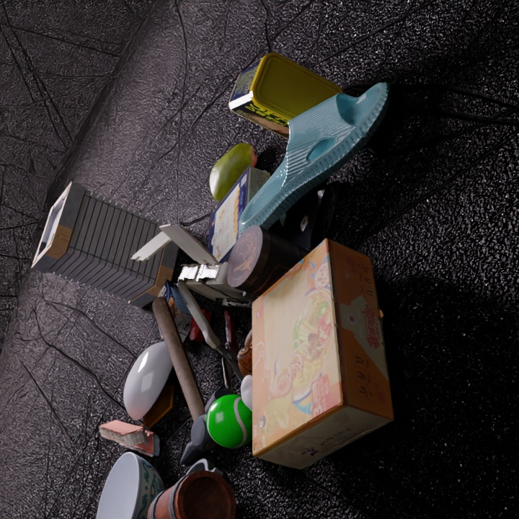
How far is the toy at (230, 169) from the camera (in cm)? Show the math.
Opposite edges: (253, 146), (210, 191)
Physical span parallel to the image plane ≈ 10.9 cm
Span in pixels = √((253 − 210)² + (191 − 146)²) = 62 px
Focal length ≈ 660 px
Depth = focal length × physical span ÷ span in pixels = 660 × 10.9 ÷ 62 = 116.0 cm
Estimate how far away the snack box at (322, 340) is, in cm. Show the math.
Opposite edges: (321, 243), (324, 458)
Physical span parallel to the image plane ≈ 22.6 cm
Span in pixels = √((324 − 321)² + (458 − 243)²) = 215 px
Depth = focal length × physical span ÷ span in pixels = 660 × 22.6 ÷ 215 = 69.4 cm
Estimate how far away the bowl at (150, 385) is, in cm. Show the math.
Opposite edges: (165, 343), (127, 413)
Physical span parallel to the image plane ≈ 13.8 cm
Span in pixels = √((165 − 127)² + (413 − 343)²) = 80 px
Depth = focal length × physical span ÷ span in pixels = 660 × 13.8 ÷ 80 = 113.8 cm
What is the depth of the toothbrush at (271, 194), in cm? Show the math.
Opposite edges: (280, 163), (281, 225)
Physical span parallel to the image plane ≈ 9.4 cm
Span in pixels = √((281 − 280)² + (225 − 163)²) = 62 px
Depth = focal length × physical span ÷ span in pixels = 660 × 9.4 ÷ 62 = 100.1 cm
